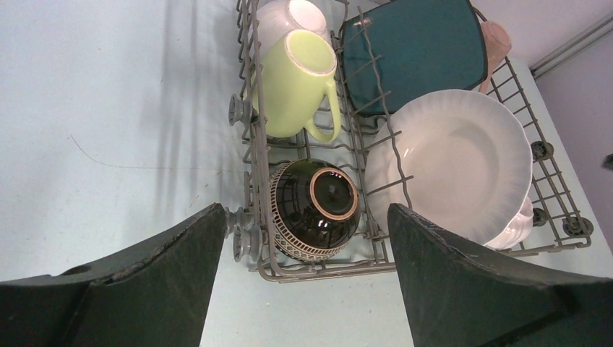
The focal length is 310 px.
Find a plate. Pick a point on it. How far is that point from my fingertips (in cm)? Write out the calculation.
Where the fingertips would meet: pixel (303, 211), depth ≈ 14.9 cm
Plate: pixel (465, 153), depth ≈ 32.6 cm
Forward = object depth - fingertip depth = 32.6 - 14.9 = 17.7 cm
Right of the fingertips ≈ 16.7 cm
Down from the fingertips ≈ -3.9 cm
Straight-line distance = √(forward² + right² + down²) = √(17.7² + 16.7² + (-3.9)²) = 24.6 cm
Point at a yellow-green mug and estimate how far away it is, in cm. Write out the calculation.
Pixel: (298, 61)
Edge pixels: (296, 29), (303, 127)
Size in pixels = √((303 - 296)² + (127 - 29)²) = 98 px
Actual size ≈ 10.0 cm
Distance from the camera = focal length · actual size / size in pixels = 310 · 10.0 / 98 = 31.6 cm
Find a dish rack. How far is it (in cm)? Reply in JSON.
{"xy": [249, 220], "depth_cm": 24.4}
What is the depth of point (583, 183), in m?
0.704
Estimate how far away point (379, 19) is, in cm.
46.4
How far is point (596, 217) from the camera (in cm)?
66.3
